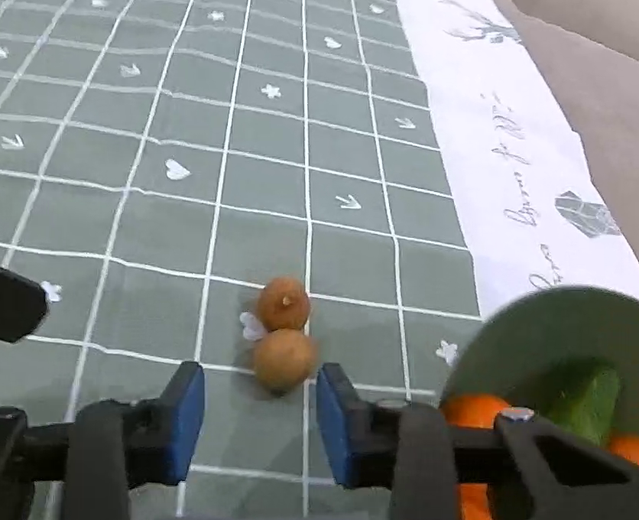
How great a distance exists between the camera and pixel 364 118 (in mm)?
393

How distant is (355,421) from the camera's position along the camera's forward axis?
104 millimetres

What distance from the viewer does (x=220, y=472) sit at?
21.4cm

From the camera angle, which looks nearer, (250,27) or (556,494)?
(556,494)

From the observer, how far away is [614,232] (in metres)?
0.40

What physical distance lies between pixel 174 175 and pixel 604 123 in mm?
431

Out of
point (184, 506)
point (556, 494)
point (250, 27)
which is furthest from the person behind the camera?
point (250, 27)

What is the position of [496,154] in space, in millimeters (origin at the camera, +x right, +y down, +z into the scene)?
(135, -79, 416)

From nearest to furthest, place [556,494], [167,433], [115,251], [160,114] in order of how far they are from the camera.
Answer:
[556,494] → [167,433] → [115,251] → [160,114]

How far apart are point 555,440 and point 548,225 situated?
32.3 cm

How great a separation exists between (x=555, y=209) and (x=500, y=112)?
0.360ft

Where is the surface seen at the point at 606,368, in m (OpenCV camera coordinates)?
(0.130, 0.049, 0.232)

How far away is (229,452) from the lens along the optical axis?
221mm

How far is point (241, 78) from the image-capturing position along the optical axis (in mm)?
384

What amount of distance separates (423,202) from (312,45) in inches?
6.92

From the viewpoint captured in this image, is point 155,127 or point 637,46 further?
point 637,46

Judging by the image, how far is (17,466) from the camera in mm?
75

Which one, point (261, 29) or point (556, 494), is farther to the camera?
point (261, 29)

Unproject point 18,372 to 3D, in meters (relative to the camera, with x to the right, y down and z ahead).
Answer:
(-0.125, 0.048, 0.213)

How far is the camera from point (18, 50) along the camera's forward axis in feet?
1.13

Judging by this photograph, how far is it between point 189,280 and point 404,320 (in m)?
0.11

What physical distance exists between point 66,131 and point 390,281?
0.672 feet

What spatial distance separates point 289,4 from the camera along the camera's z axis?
1.582 ft
